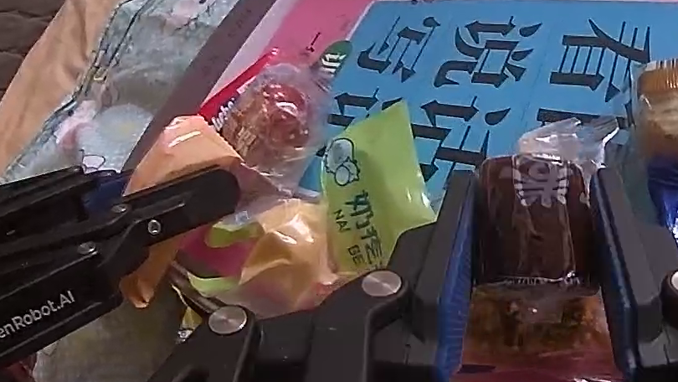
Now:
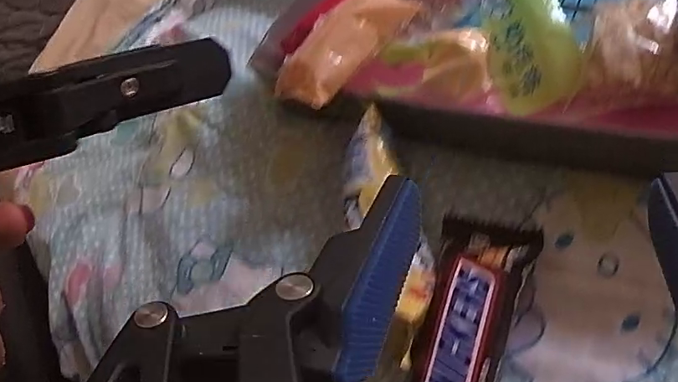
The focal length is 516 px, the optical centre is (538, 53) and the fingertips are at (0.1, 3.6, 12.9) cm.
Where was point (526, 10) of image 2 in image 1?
[374, 178]
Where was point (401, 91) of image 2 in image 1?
[222, 289]
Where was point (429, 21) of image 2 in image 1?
[268, 175]
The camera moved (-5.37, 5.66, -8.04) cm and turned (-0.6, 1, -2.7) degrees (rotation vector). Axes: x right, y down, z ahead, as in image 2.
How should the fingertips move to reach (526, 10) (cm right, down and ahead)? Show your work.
Match in image 1: (374, 178)
Lens distortion: small
Without the rotation = (374, 178) rotated by (0.6, -1, 2.7) degrees = (359, 165)
Shift in x = 359 - 526 = -167 px
Pixels from centre = 359 - 538 = -179 px
Depth = (focal length * move right - pixels from centre * move ahead) / shift = (516 * (-5.37) - (-179) * (-8.04)) / (-167) = (-2770.92 - 1439.16) / (-167) = -4210.08 / (-167) = 25.2 cm
Right of the camera = (x - centre x) * depth / focal length = (526 - 538) * 25.2 / 516 = -0.6 cm
Down from the camera = (y - centre y) * depth / focal length = (10 - 53) * 25.2 / 516 = -2.1 cm
Offset = (right, down, depth) - fingertips = (-0.6, -2.1, 25.2) - (0.1, 3.6, 12.9) = (-0.7, -5.7, 12.3) cm
Between the fingers? no
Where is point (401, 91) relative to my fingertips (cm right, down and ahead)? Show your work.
Match in image 1: (222, 289)
Lens distortion: too large to triangulate
Estimated depth ~ 21.5 cm
Right of the camera ~ -5.9 cm
Down from the camera ~ 1.6 cm
Offset = (right, down, depth) - fingertips = (-5.9, 1.6, 21.5) - (0.1, 3.6, 12.9) = (-6.0, -2.0, 8.6) cm
Between the fingers? no
